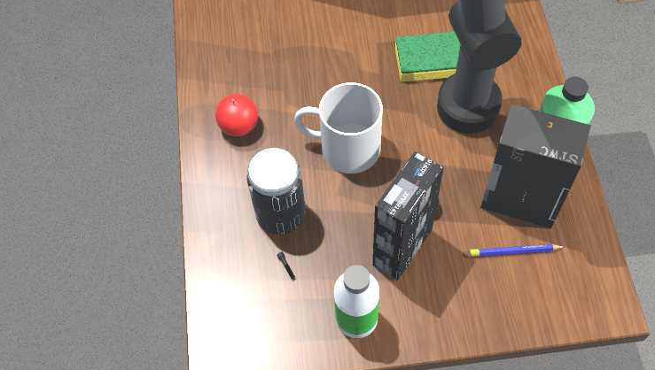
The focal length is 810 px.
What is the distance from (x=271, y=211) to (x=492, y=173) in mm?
282

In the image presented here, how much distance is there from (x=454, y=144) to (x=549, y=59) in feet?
0.698

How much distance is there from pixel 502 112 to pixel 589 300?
0.300 metres

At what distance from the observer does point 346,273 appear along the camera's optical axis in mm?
917

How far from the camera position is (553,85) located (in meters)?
1.197

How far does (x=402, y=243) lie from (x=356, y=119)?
0.263 meters

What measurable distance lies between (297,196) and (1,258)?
4.255 feet

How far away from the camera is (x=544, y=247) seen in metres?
1.062

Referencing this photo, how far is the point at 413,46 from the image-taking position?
1.206 meters

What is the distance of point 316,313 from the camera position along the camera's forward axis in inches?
40.85

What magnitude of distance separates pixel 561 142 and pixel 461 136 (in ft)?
0.729

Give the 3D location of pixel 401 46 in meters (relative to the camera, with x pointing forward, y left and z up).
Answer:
(1.207, -0.111, 0.206)

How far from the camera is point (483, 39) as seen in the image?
0.984 m

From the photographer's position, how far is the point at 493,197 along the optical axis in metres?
1.068

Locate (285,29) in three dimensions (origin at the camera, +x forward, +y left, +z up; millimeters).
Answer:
(1263, 65, 242)

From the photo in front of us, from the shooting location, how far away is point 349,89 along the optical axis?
1.097m

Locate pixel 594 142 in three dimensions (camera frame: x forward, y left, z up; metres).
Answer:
(2.156, -0.710, 0.114)

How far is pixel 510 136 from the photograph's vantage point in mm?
960
